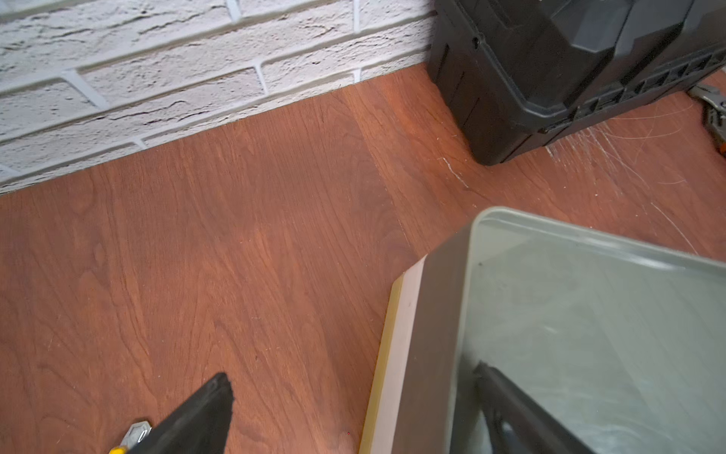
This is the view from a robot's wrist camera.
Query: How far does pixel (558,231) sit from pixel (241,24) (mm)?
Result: roughly 351 mm
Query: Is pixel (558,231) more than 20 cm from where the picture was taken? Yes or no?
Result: no
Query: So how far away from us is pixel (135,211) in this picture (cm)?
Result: roughly 34.2 cm
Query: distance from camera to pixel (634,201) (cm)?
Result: roughly 34.5 cm
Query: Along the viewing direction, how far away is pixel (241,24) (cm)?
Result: roughly 28.1 cm
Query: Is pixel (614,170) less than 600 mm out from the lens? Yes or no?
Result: yes
